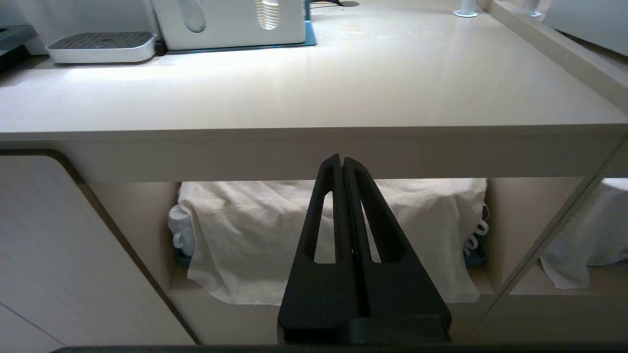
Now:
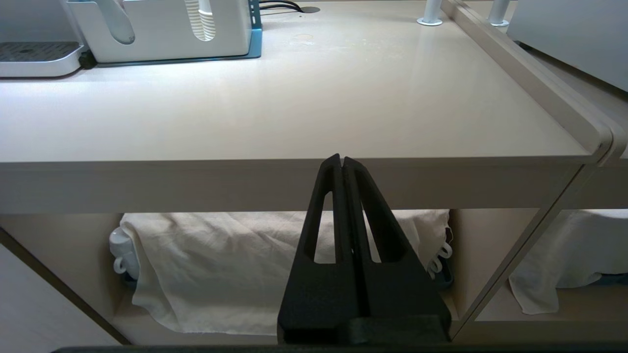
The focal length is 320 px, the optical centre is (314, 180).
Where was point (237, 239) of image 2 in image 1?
[288, 215]
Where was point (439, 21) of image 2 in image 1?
[475, 13]
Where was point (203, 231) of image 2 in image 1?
[256, 208]
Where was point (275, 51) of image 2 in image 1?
[328, 39]
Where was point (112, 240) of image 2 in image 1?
[171, 216]
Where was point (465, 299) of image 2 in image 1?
[501, 273]
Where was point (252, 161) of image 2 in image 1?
[335, 129]
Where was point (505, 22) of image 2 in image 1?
[538, 14]
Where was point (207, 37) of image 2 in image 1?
[268, 26]
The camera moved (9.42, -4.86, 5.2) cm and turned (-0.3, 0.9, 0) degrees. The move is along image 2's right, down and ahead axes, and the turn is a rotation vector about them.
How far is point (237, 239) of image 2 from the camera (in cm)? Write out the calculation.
In image 1: (288, 215)
Lens distortion: small
Corrected for the turn = (288, 215) rotated by (0.3, -0.9, 0) degrees = (283, 213)
Shift in x = 283 - 237 = 46 px
Pixels from centre = 283 - 314 = -31 px
Depth = (focal length * move right - pixels from centre * move ahead) / shift = (320 * 9.42 - (-31) * 5.2) / 46 = (3014.4 - (-161.2)) / 46 = 3175.6 / 46 = 69.0 cm
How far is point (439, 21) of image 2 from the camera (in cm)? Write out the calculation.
In image 1: (475, 13)
Lens distortion: small
Corrected for the turn = (475, 13) rotated by (0.3, -0.9, 0) degrees = (469, 12)
Shift in x = 469 - 439 = 30 px
Pixels from centre = 469 - 314 = 155 px
Depth = (focal length * move right - pixels from centre * move ahead) / shift = (320 * 9.42 - 155 * 5.2) / 30 = (3014.4 - 806) / 30 = 2208.4 / 30 = 73.6 cm
